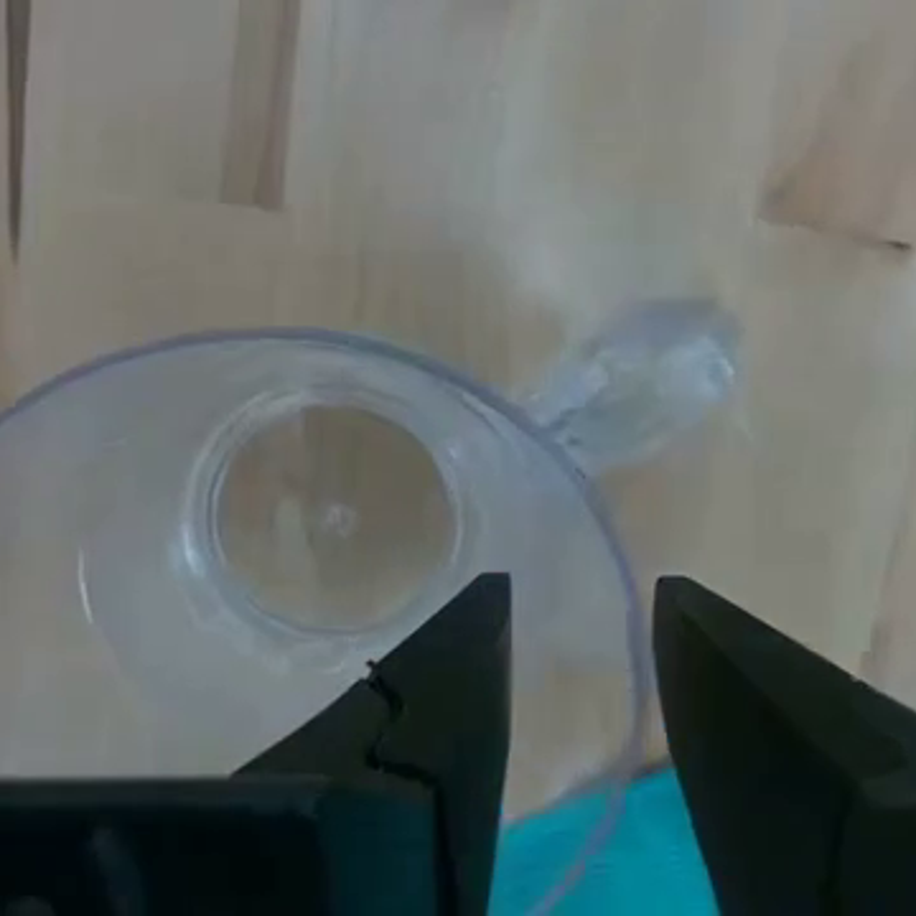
Which vertical adjustment, up or down in the camera picture, aims the jaws straight at the teal cloth @ [647, 874]?
down
Along the line the hand is pointing, how far ahead of the fingertips does the teal cloth @ [647, 874] lie? Answer in millimetres. Leave out the unit.
37
